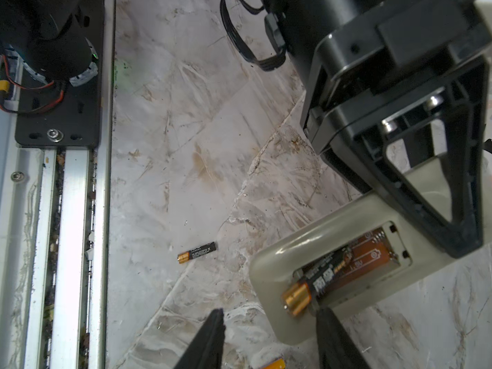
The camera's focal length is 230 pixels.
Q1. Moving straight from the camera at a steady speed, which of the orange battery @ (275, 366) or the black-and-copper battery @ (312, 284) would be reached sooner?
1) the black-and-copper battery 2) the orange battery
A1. 1)

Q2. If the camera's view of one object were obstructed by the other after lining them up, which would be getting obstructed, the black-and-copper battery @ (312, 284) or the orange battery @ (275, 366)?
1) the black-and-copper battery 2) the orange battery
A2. 2)

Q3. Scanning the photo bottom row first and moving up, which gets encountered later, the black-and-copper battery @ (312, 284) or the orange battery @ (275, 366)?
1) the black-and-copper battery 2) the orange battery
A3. 1)

